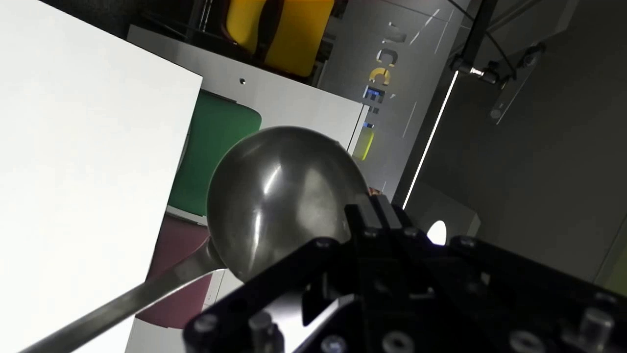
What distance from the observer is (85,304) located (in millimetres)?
612

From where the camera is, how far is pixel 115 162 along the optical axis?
0.556 meters

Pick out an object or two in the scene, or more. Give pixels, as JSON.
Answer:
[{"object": "bowl", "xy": [283, 196]}, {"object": "handle", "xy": [147, 293]}]

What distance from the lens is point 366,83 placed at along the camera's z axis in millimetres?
2033

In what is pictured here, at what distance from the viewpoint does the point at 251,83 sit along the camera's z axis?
4.994ft

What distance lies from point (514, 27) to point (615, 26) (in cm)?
133.5

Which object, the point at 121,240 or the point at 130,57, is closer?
the point at 130,57

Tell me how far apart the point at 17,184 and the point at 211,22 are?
1.782m

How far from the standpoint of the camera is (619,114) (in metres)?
2.120

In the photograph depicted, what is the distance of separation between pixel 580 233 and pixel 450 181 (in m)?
1.714

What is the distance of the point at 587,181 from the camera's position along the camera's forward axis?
2.213m

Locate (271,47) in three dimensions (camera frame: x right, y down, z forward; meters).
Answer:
(-0.208, -0.725, 1.889)

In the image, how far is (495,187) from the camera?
3.049 metres

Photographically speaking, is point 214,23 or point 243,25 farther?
point 214,23

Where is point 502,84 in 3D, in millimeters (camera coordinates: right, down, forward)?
(410, -193, 707)

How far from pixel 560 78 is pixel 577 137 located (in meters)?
0.581

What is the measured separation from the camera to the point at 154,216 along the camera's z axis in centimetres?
76.3

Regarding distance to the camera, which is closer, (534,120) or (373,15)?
(373,15)
